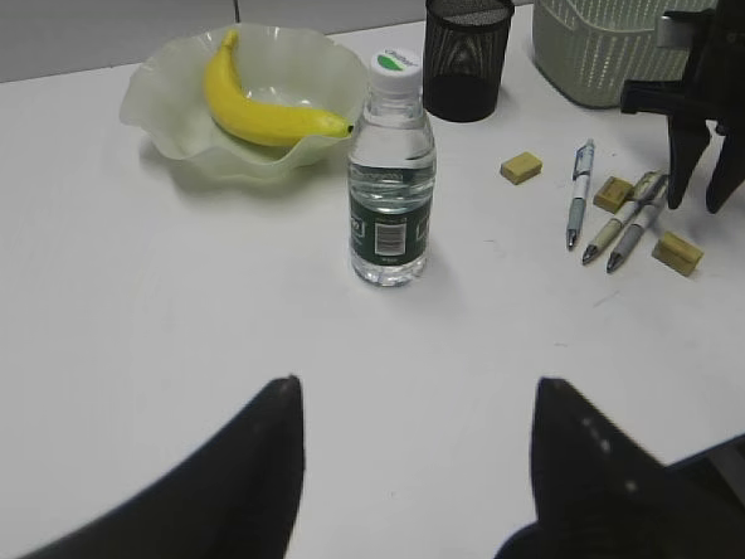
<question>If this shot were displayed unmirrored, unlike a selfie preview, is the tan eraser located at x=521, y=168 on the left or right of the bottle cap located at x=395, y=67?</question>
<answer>Right</answer>
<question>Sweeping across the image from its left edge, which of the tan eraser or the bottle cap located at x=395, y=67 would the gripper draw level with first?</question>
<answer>The bottle cap</answer>
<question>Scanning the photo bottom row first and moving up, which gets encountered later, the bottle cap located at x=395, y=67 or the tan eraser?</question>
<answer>The bottle cap</answer>
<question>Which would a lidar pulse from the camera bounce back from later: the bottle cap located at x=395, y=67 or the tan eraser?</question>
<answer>The tan eraser</answer>
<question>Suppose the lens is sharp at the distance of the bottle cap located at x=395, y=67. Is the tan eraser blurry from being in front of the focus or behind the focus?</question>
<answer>Behind the focus</answer>
